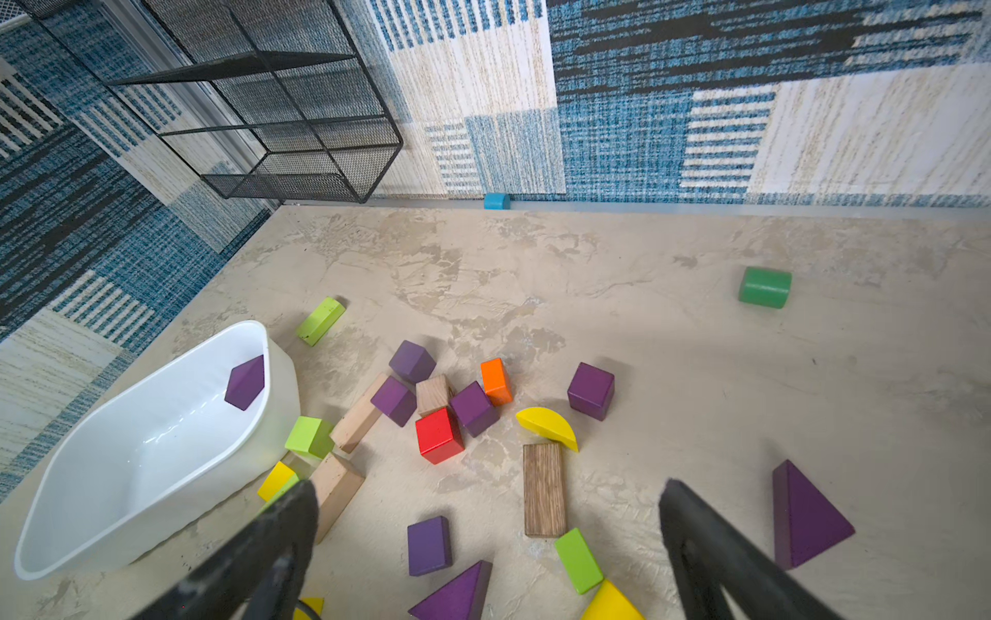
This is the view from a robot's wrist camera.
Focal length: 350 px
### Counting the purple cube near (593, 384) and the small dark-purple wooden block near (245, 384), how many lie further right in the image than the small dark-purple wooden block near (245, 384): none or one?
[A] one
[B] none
A

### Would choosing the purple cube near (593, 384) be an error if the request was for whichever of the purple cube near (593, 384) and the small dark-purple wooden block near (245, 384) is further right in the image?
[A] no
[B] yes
A

